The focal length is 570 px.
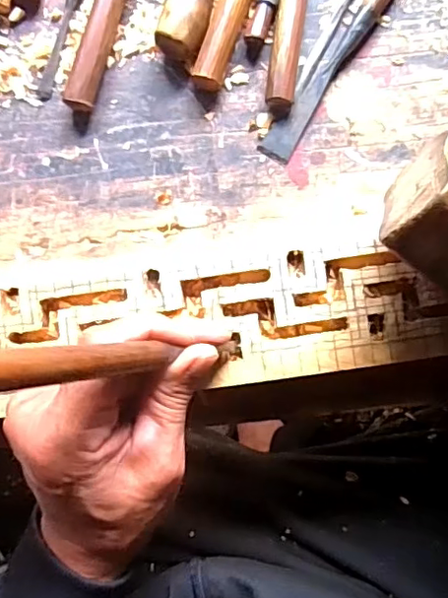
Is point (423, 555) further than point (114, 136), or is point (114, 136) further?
point (423, 555)

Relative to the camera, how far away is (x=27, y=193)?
36.1cm

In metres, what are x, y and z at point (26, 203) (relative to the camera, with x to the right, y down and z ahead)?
(-0.123, -0.060, 0.360)

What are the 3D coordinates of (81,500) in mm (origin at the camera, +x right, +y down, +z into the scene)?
(-62, 88, 256)

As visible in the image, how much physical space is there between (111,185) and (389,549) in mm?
331

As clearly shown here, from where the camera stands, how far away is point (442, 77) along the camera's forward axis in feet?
1.135

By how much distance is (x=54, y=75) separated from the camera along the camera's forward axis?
14.25 inches

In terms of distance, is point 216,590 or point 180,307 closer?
point 180,307

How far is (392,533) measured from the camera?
432mm

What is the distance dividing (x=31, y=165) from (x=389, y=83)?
23.2cm

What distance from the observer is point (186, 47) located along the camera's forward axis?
339 mm

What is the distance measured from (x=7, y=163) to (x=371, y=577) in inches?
15.19

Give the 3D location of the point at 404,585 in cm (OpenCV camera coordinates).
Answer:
(13.3, 21.0, 42.0)

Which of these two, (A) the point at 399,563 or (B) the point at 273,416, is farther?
(A) the point at 399,563

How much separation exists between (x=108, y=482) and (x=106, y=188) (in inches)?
7.14

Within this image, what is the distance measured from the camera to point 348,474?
0.454 meters

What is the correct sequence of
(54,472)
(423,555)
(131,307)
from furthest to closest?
(423,555), (131,307), (54,472)

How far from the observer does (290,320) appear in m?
0.318

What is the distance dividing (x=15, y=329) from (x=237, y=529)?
234 millimetres

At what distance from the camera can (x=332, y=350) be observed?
31.6 cm

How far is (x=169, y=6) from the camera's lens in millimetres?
335

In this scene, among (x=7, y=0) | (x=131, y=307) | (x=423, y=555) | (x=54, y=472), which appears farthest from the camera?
(x=423, y=555)

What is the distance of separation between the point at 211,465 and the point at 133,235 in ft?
0.676
